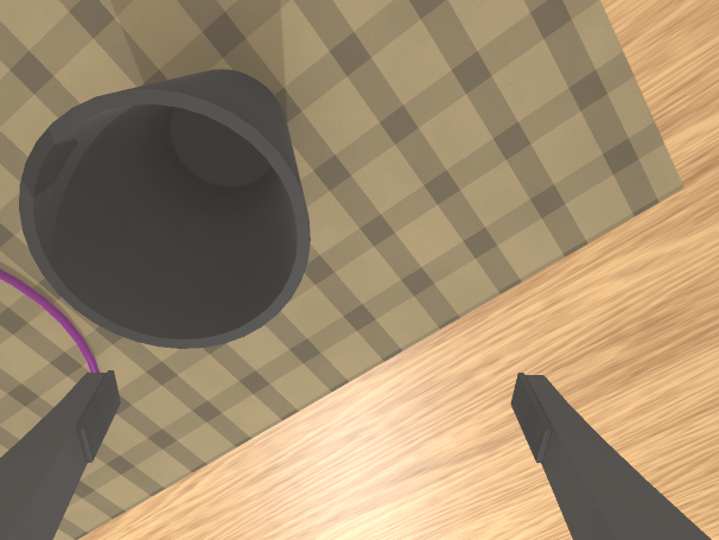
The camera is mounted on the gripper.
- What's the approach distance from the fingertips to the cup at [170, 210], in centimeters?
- Approximately 6.8 cm.
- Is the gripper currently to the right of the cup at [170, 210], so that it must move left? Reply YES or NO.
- YES.
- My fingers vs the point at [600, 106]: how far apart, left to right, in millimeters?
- 105 mm to the right.
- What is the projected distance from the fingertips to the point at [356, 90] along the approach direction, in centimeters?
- Approximately 10.1 cm.
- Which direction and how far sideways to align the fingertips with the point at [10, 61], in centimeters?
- 10.7 cm to the left.
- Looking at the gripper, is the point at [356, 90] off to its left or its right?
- Right.
